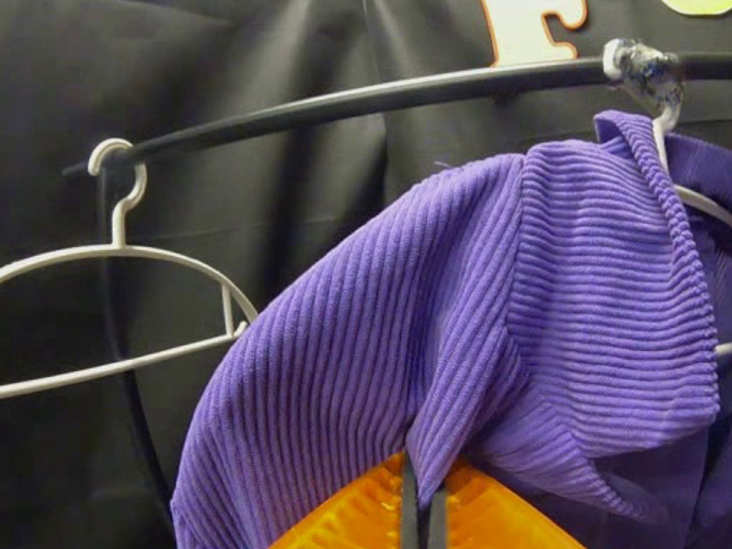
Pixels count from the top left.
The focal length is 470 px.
[request] Does the purple ribbed garment near x=540, y=322 lie farther from the camera than the black rail near x=368, y=98?
[reply] No
[request] Estimate depth: point x=331, y=538. No need to be exact. Tell me briefly.
[reply] The camera depth at point x=331, y=538 is 0.09 m.
[request] Of the two, point x=205, y=461 and point x=296, y=181, which is closest to the camera? Use a full sentence.
[reply] Of point x=205, y=461 and point x=296, y=181, the shallower in depth is point x=205, y=461.
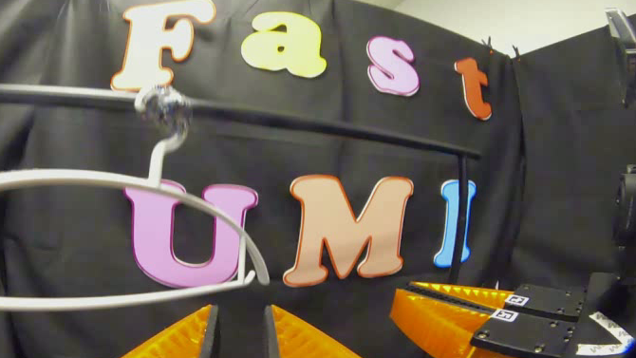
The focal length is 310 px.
[request] Does point x=323, y=130 lie farther from the camera than point x=370, y=334?
[reply] No
[request] Estimate depth: point x=36, y=278. No need to be exact. Tell me briefly.
[reply] The camera depth at point x=36, y=278 is 0.45 m.
[request] Of the two, point x=216, y=106 and point x=377, y=217, which is closest to the camera? Use a full sentence.
[reply] Of point x=216, y=106 and point x=377, y=217, the shallower in depth is point x=216, y=106.
